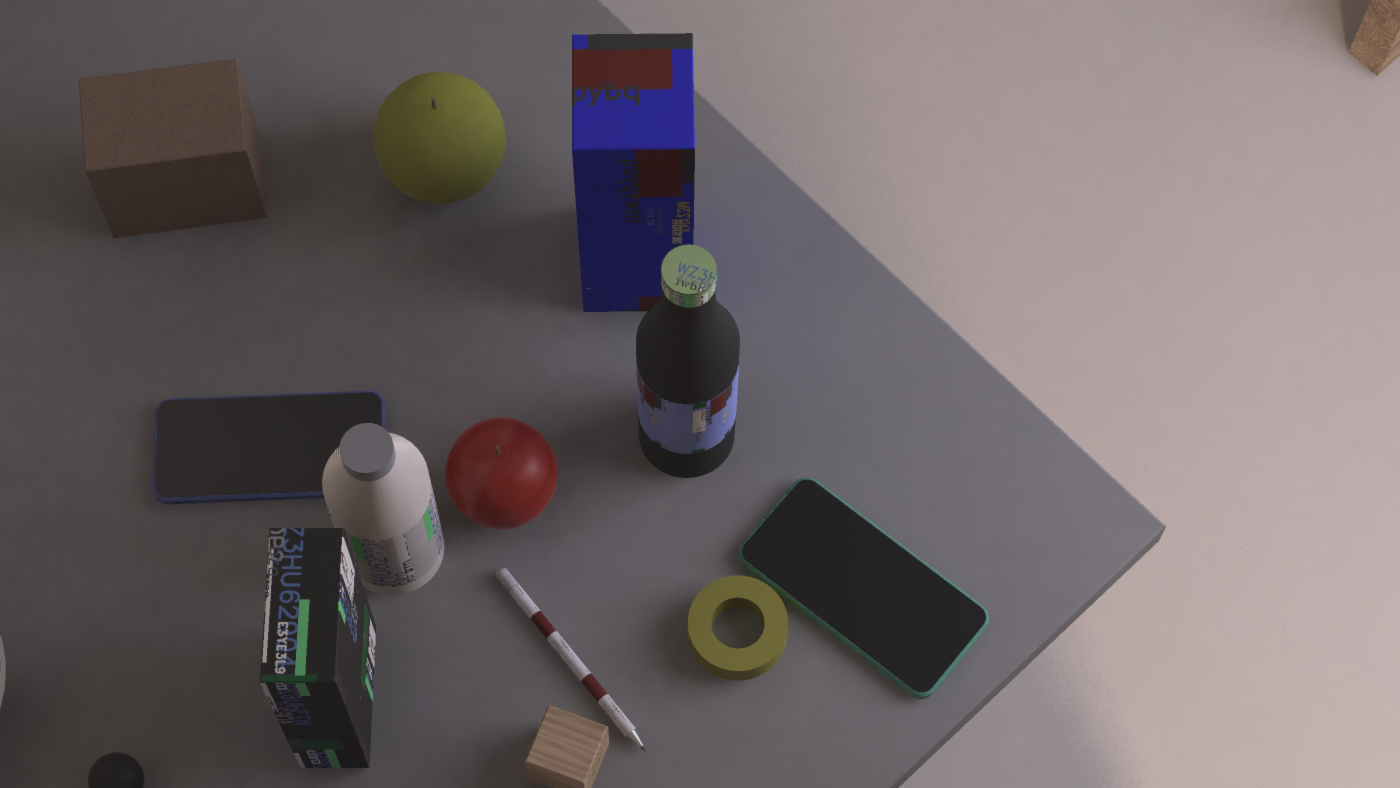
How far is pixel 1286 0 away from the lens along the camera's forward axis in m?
2.69

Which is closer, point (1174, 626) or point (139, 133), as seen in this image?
point (139, 133)

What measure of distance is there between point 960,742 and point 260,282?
946 millimetres

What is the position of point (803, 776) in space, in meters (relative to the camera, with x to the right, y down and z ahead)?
(0.061, 0.226, 1.552)

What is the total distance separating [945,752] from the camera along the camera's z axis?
2.37 m

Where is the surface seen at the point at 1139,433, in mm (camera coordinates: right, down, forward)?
(416, 37, 2493)

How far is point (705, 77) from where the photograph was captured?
2643 millimetres

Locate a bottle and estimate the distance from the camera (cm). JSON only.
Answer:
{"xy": [384, 509], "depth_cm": 148.4}

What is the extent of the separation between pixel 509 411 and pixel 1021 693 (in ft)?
2.92

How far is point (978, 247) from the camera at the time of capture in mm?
2570

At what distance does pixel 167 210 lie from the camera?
1666mm

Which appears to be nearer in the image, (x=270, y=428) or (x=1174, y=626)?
(x=270, y=428)

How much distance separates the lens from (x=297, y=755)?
1.53 meters

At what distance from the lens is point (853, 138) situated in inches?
103.04

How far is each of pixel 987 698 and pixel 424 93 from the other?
1.677ft

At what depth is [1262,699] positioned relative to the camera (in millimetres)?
2390

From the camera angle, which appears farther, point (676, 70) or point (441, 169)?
point (441, 169)

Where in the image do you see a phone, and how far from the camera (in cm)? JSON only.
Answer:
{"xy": [253, 444], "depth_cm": 162.4}

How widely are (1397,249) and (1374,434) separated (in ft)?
0.66
